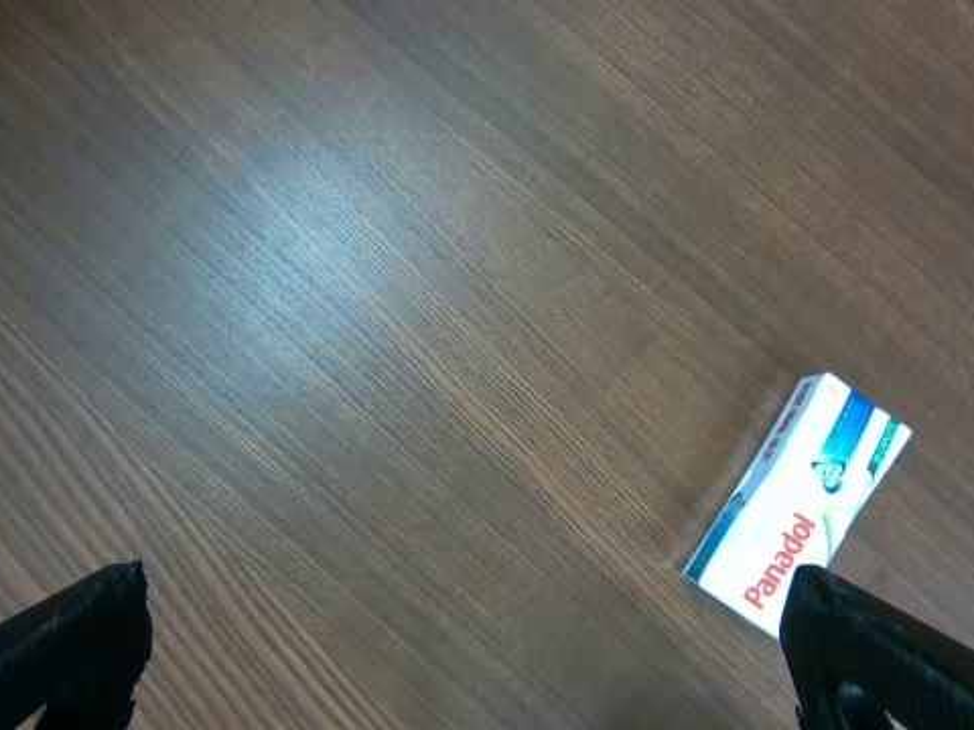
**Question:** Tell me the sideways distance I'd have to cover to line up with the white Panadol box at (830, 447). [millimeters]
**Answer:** right: 171

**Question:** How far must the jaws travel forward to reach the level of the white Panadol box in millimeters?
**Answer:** 190

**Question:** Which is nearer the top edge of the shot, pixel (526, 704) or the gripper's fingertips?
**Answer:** the gripper's fingertips

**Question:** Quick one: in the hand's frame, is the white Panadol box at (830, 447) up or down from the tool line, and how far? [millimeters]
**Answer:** down: 98

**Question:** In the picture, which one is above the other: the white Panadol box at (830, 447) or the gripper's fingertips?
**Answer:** the white Panadol box at (830, 447)

